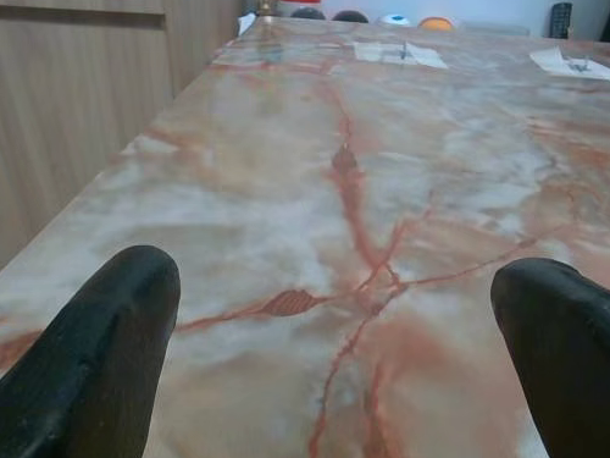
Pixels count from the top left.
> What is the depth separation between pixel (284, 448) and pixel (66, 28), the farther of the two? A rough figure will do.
65 cm
